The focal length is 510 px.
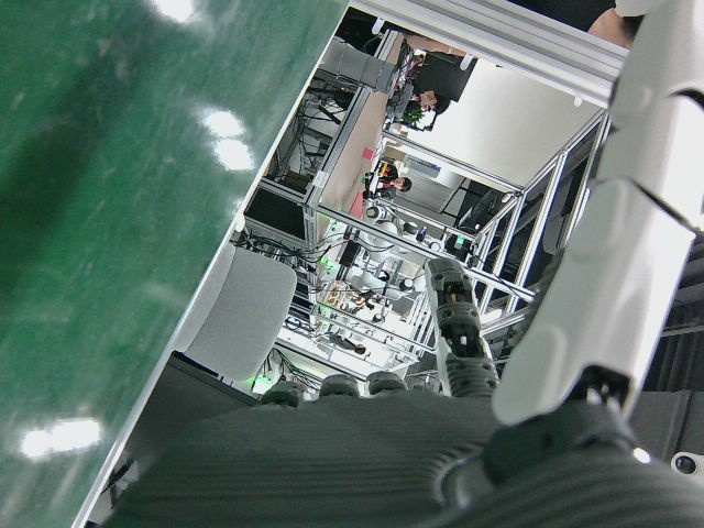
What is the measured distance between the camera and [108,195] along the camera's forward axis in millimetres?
146

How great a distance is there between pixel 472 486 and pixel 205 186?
16.9 centimetres

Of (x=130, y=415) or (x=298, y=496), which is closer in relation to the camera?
(x=298, y=496)

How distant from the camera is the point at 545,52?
532mm

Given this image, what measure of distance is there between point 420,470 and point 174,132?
137mm

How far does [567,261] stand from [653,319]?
15mm

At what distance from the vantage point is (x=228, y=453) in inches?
3.35

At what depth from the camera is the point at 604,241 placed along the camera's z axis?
0.250ft

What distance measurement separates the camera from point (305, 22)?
247 millimetres

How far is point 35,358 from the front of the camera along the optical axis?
5.60 inches

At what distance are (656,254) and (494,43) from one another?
0.53 metres

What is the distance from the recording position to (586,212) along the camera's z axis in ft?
0.27

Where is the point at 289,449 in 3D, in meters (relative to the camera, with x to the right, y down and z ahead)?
(-0.011, 0.030, 0.085)

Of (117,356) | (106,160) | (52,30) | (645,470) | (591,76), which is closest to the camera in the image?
(645,470)

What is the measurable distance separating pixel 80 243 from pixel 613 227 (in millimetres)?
133

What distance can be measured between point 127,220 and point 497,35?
0.49 meters

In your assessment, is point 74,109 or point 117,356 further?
point 117,356

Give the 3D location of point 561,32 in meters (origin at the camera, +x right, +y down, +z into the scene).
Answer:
(0.217, -0.245, 0.530)

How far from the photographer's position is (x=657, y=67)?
8.1 centimetres

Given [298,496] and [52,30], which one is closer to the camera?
[298,496]

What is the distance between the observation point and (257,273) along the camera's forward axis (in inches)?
71.17

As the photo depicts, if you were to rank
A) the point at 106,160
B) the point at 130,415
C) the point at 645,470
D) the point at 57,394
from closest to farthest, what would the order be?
the point at 645,470, the point at 106,160, the point at 57,394, the point at 130,415

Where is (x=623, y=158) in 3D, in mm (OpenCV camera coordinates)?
(42, -17, 79)
